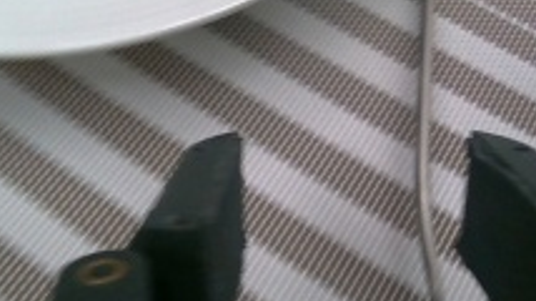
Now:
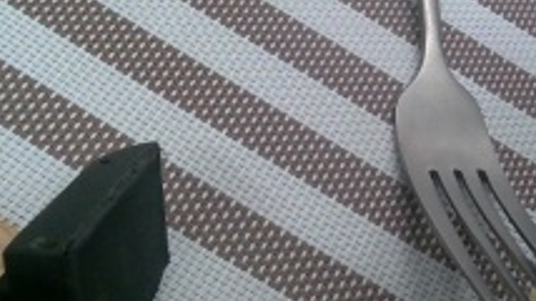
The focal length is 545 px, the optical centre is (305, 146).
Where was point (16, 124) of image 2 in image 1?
out of view
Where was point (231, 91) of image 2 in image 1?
out of view
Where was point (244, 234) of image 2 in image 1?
out of view
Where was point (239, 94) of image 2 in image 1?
out of view
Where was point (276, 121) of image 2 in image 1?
out of view
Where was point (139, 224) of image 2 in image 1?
on the gripper
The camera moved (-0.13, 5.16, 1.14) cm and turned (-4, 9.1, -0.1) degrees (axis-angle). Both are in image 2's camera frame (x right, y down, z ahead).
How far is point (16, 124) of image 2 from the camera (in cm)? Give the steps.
In image 1: out of view, so can't triangulate
Depth ≈ 10.9 cm
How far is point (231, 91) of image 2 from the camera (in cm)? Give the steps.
In image 1: out of view, so can't triangulate
Depth ≈ 12.1 cm
